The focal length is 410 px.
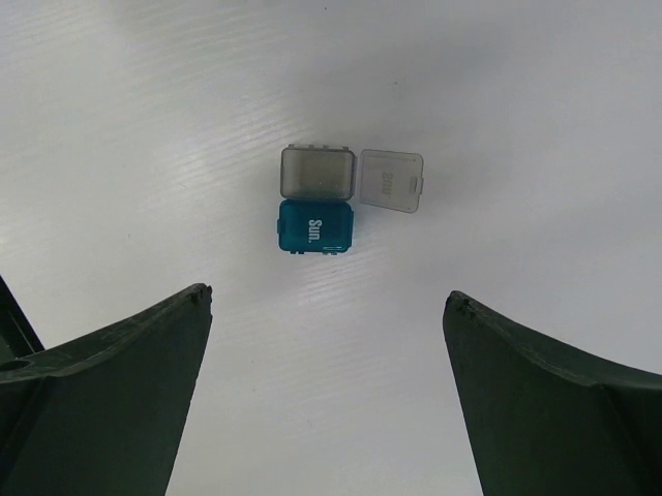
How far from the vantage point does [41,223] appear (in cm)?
23.3

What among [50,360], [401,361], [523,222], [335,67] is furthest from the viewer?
[401,361]

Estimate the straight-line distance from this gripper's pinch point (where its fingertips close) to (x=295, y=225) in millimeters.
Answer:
75

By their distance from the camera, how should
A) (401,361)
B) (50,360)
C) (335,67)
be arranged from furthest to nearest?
(401,361), (335,67), (50,360)

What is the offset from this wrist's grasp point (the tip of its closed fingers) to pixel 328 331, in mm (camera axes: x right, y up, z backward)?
(0, -36, -111)

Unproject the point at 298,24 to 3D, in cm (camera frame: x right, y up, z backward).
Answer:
(-1.8, 11.6, -20.9)

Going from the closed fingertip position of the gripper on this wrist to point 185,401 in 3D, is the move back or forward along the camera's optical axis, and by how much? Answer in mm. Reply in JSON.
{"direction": "back", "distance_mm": 24}

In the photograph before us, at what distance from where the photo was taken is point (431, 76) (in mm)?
219

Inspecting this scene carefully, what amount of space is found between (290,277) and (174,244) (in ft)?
0.235

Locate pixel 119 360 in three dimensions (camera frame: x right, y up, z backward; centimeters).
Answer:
(-4.7, -2.5, -8.8)

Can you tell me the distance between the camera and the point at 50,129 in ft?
0.717

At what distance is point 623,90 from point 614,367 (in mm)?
216

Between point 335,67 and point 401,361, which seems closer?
point 335,67

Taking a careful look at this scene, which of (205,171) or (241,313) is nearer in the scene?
(205,171)

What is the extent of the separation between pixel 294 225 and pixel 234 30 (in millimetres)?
106

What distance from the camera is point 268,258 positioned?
0.804ft

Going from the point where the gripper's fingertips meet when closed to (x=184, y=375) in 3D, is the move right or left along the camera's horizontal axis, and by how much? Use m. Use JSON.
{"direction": "left", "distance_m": 0.043}

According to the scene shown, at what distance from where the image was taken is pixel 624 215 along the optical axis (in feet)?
0.810

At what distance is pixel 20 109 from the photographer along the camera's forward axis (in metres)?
0.215

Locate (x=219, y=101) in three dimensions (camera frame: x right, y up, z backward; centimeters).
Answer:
(-6.1, 7.9, -21.8)

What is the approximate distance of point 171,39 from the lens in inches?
8.22

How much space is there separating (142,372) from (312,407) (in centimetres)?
19.8

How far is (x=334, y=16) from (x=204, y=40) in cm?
6.9

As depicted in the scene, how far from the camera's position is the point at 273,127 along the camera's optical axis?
223 mm

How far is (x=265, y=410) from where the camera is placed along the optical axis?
0.276 m

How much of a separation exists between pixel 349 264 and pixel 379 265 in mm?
18

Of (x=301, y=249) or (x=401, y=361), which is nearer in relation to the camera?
(x=301, y=249)
